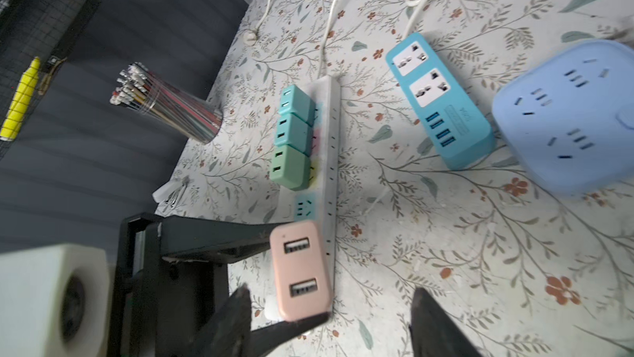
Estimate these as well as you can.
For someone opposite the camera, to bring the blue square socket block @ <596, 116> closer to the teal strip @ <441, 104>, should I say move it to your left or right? right
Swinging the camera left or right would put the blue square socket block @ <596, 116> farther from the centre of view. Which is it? left
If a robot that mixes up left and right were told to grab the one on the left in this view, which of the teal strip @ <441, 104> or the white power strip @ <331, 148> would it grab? the teal strip
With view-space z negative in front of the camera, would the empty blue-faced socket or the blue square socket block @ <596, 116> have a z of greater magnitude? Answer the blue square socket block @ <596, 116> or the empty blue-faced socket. the empty blue-faced socket
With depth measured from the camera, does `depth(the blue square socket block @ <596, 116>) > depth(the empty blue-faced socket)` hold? no
